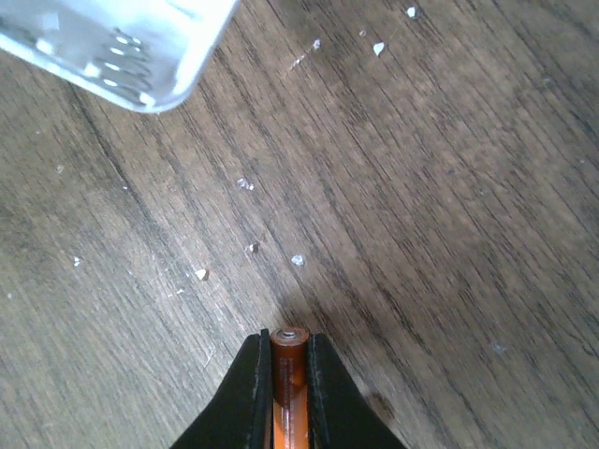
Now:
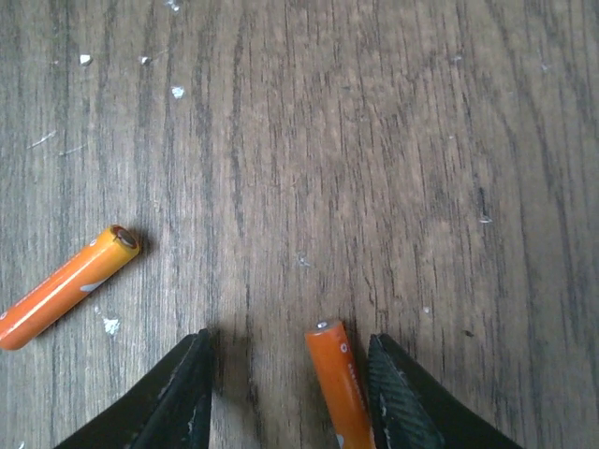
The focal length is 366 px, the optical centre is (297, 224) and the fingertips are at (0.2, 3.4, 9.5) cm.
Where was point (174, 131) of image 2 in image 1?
[315, 295]
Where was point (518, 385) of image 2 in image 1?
out of view
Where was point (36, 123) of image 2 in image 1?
[196, 348]
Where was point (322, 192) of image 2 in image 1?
[483, 279]
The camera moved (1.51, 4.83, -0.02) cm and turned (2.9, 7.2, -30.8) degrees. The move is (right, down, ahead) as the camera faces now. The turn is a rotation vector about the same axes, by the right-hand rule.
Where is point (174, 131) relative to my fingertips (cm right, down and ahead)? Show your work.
In image 1: (315, 295)
Lens distortion: small
With the camera's turn undone = (315, 295) rotated by (-2.9, -7.2, 30.8) degrees = (226, 301)
Parallax in y = 301 − 131 = 170 px
Pixels from centre = 301 − 224 = 77 px
Depth = (focal length × move down − pixels from centre × move ahead) / parallax = (366 × 4.83 − 77 × (-0.02)) / 170 = (1767.78 − (-1.54)) / 170 = 1769.32 / 170 = 10.4 cm
Right of the camera = (x − centre x) × depth / focal length = (174 − 297) × 10.4 / 366 = -3.5 cm
Down from the camera = (y − centre y) × depth / focal length = (131 − 224) × 10.4 / 366 = -2.6 cm
From the fingertips = (right, down, depth) − fingertips = (-3.5, -2.6, 10.4) − (0.2, 3.4, 9.5) = (-3.7, -6.0, 0.9) cm
Between the fingers? no
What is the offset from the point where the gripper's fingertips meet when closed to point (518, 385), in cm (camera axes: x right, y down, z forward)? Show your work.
In image 1: out of view, so can't triangulate
Estimated depth ≈ 9.6 cm
Right of the camera = (x − centre x) × depth / focal length = (518 − 297) × 9.6 / 366 = 5.8 cm
Down from the camera = (y − centre y) × depth / focal length = (385 − 224) × 9.6 / 366 = 4.2 cm
From the fingertips = (right, down, depth) − fingertips = (5.8, 4.2, 9.6) − (0.2, 3.4, 9.5) = (5.6, 0.8, 0.1) cm
Between the fingers? no
